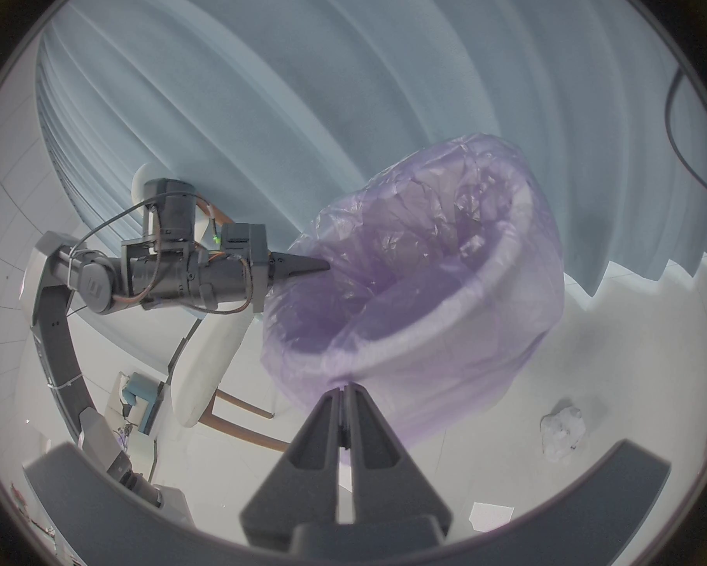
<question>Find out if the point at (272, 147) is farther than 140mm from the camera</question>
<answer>Yep.</answer>
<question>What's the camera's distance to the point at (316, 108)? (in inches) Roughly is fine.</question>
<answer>9in.</answer>
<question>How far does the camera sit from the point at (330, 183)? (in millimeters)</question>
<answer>412mm.</answer>
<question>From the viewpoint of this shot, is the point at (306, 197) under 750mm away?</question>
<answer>Yep.</answer>
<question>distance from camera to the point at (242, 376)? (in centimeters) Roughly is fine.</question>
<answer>104cm.</answer>
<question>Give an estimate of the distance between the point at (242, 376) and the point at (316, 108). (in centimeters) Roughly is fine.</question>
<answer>130cm.</answer>
